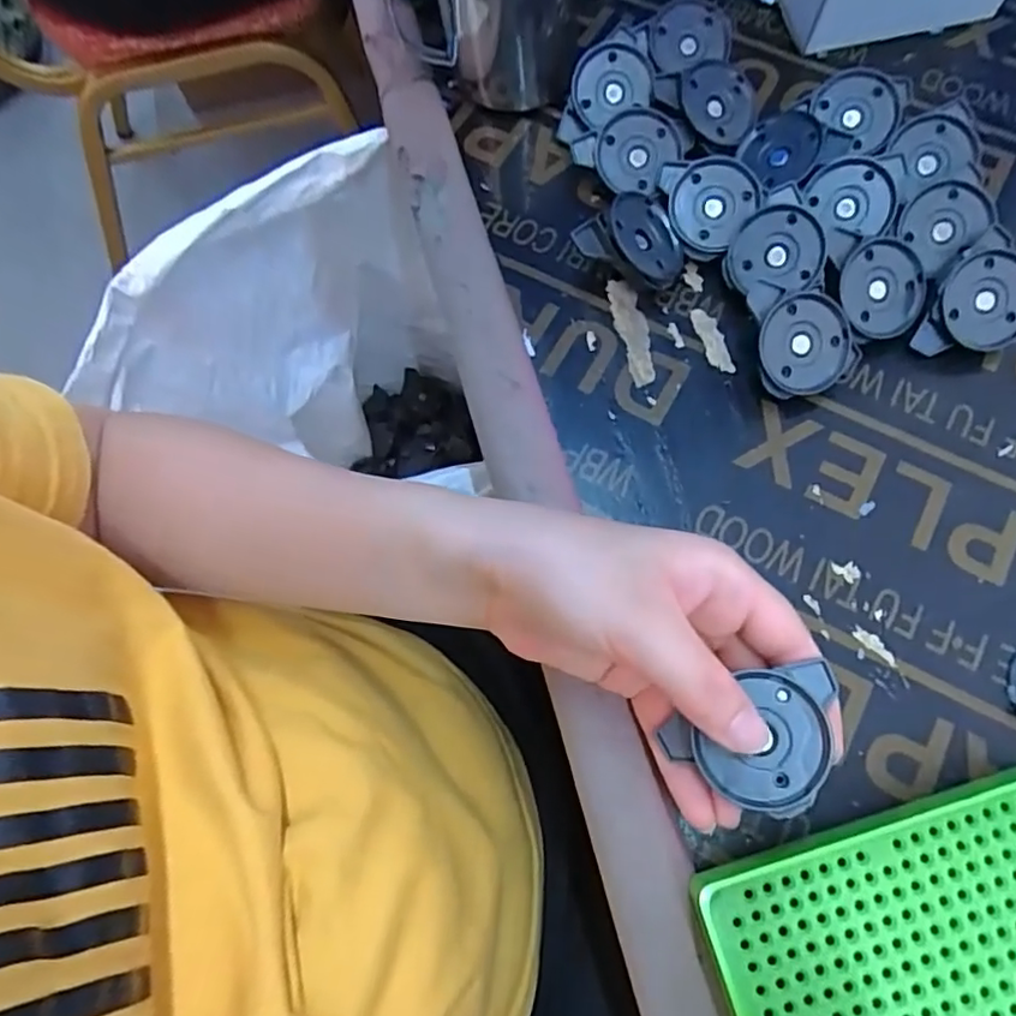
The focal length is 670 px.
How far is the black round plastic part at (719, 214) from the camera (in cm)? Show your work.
Endpoints: (712, 156), (711, 259)
Actual size ~ 4.9 cm
Apparent size = sqrt((712 - 711)**2 + (259 - 156)**2) = 103 px
Distance = focal length * actual size / apparent size = 670 * 4.9 / 103 = 31.9 cm
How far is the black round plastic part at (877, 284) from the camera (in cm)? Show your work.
Endpoints: (882, 239), (882, 341)
Actual size ~ 4.7 cm
Apparent size = 341 - 239 = 102 px
Distance = focal length * actual size / apparent size = 670 * 4.7 / 102 = 30.9 cm
